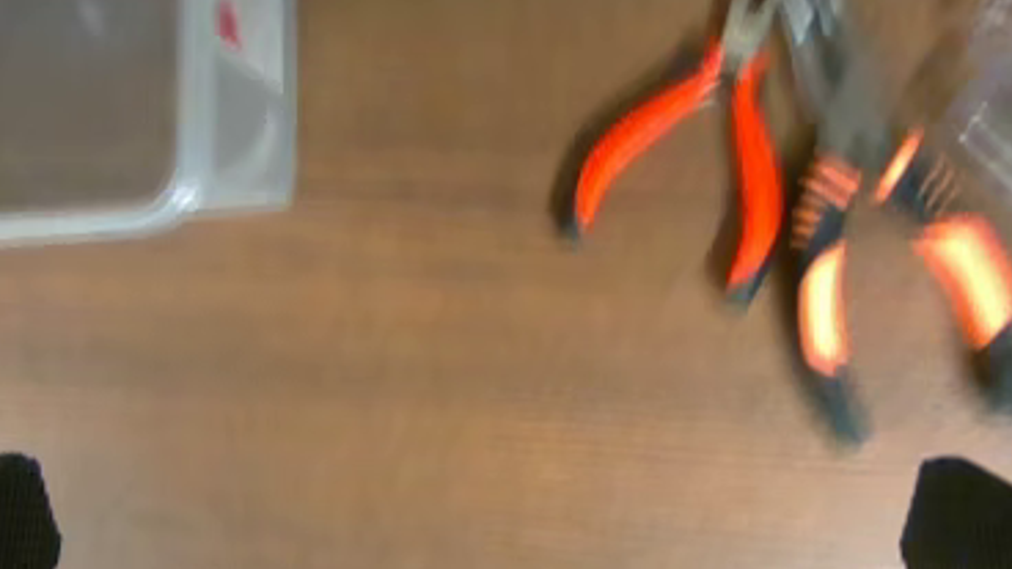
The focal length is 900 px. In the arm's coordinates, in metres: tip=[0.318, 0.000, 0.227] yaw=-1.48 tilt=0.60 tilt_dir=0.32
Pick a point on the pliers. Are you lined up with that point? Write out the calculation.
Pliers: at (864, 149)
Going straight down, the gripper lands at: (578, 372)
Error right in the image ≈ 0.102 m
Error up in the image ≈ 0.079 m
Image right, in the arm's axes = (cos(yaw), sin(yaw)) = (cos(-1.48), sin(-1.48)) = (0.091, -0.996)
Image up, in the arm's axes = (-sin(yaw), cos(yaw)) = (0.996, 0.091)
Move = error right × image right + error up × image up = 0.102 × (0.091, -0.996) + 0.079 × (0.996, 0.091) = (0.088, -0.094) m
Target = tip + move = (0.318, 0.000) + (0.088, -0.094) = (0.406, -0.094) m
Length of the move = √(0.088² + (-0.094)²) = 0.129 m
Lined up (within 0.02 m)? 0.129 ≥ 0.02, so no
